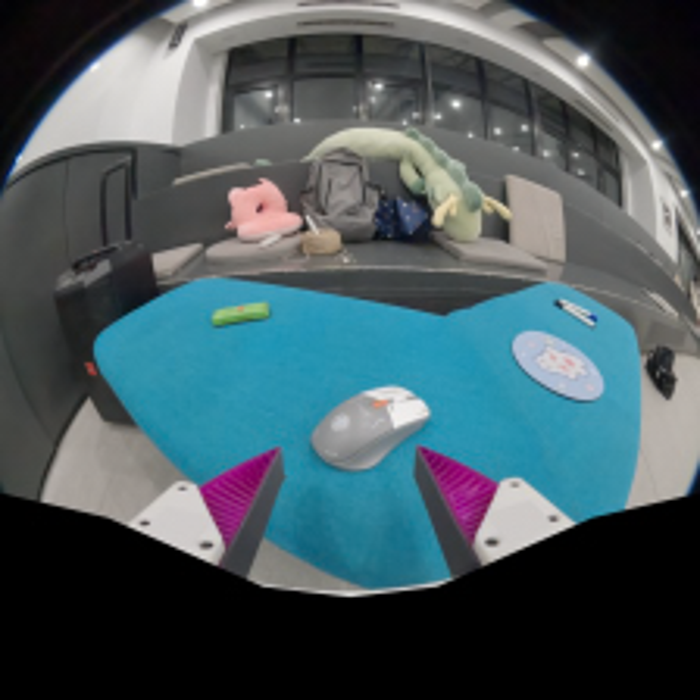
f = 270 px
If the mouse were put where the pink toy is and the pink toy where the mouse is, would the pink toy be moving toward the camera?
yes
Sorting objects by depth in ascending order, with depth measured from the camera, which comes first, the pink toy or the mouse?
the mouse
